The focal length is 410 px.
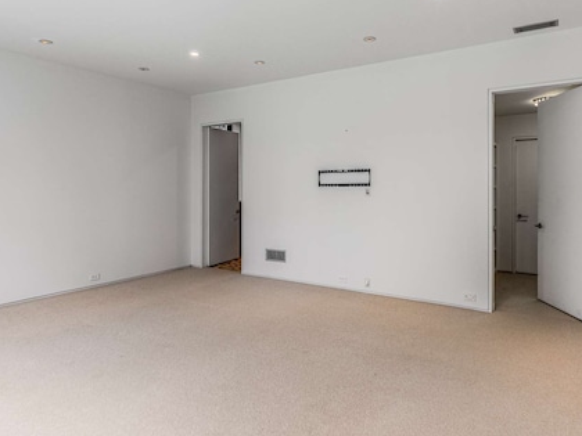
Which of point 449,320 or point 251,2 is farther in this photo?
point 449,320

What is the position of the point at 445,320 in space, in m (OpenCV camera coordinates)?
(1.58, 1.04, 4.21)

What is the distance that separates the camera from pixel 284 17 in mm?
3638

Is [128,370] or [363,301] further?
[363,301]

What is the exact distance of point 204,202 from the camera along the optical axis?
23.0 feet

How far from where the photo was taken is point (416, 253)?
4876 millimetres

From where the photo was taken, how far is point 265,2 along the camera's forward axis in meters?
3.33

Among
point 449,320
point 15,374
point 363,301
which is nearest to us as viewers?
point 15,374

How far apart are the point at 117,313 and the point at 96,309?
0.34 m

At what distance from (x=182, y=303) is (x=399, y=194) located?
2.90 metres

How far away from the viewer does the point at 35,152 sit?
505 centimetres

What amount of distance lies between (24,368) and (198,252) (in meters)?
3.91

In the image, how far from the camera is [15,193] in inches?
193

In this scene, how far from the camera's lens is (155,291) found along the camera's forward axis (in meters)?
5.54

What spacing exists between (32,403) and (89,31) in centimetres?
332

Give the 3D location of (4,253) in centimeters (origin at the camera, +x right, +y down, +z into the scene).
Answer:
(-326, 40, 487)

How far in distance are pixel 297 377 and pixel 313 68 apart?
3856 millimetres

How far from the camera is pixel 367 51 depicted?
15.0ft

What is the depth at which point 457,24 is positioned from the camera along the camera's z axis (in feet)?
12.2

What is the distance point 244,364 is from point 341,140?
322 cm

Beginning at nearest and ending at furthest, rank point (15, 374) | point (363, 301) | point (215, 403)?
point (215, 403) < point (15, 374) < point (363, 301)

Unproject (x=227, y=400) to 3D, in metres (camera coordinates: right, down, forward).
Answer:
(-0.40, 1.15, 2.71)

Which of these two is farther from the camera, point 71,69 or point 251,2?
point 71,69
